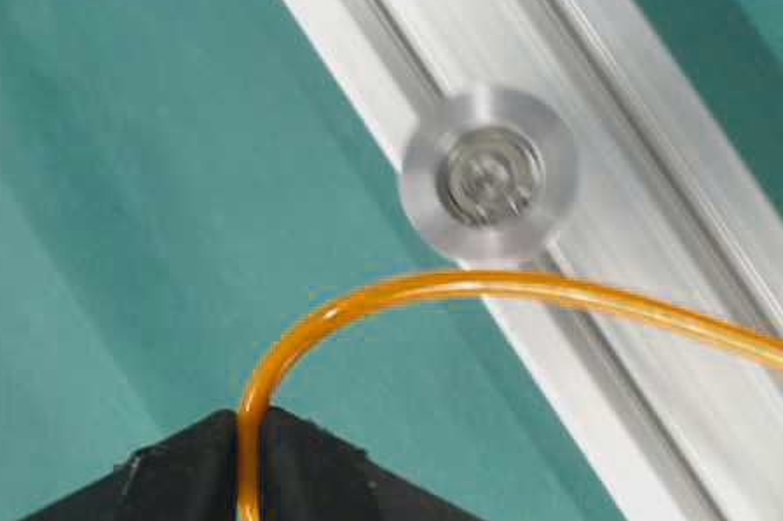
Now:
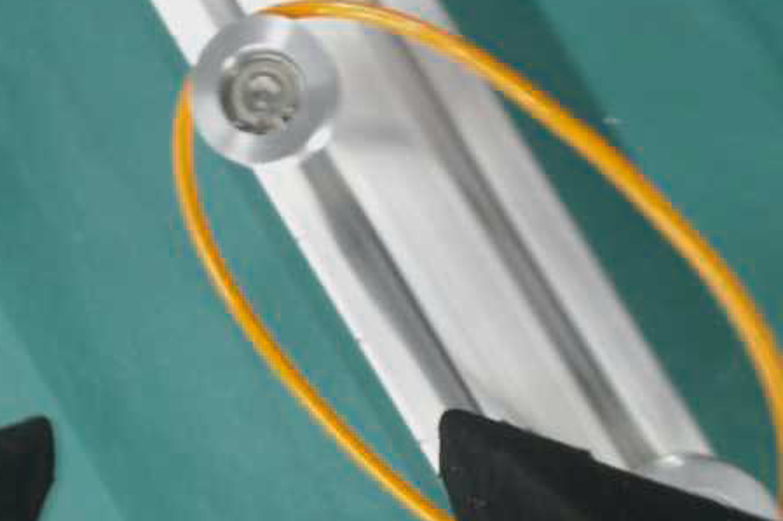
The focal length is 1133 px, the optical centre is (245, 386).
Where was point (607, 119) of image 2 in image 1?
out of view
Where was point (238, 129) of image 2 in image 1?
[459, 222]
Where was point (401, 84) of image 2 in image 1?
[626, 143]
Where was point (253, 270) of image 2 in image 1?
[434, 352]
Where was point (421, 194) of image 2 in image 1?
[652, 272]
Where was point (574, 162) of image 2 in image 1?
out of view
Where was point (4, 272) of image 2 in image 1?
[142, 359]
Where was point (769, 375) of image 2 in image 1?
out of view
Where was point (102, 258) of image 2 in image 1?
[255, 342]
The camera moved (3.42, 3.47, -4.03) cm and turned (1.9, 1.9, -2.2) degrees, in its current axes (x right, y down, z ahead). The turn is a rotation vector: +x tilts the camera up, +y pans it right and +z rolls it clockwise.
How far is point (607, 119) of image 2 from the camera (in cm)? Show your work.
Same point in image 1: out of view, so can't triangulate
Depth by eye ≈ 29.1 cm
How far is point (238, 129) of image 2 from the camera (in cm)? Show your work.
Same point in image 1: (459, 222)
Lens distortion: small
Corrected for the turn = (459, 222) rotated by (-1.9, -1.9, 2.2) degrees = (425, 269)
Parallax in x = 425 - 238 = 187 px
Pixels from centre = 425 - 245 = 180 px
Depth = (focal length · move right - pixels from centre · move ahead) / parallax = (1133 · 3.42 - 180 · (-4.03)) / 187 = (3874.86 - (-725.4)) / 187 = 4600.26 / 187 = 24.6 cm
